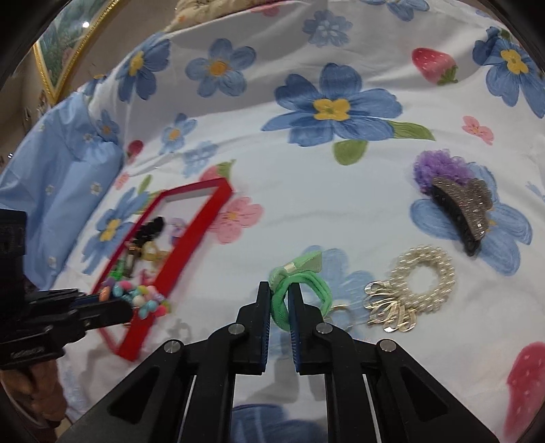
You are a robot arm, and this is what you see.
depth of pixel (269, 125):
40.1cm
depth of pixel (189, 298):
21.3cm
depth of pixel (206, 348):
6.8cm
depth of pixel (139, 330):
18.0cm
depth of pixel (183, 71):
38.3cm
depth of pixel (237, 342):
7.5cm
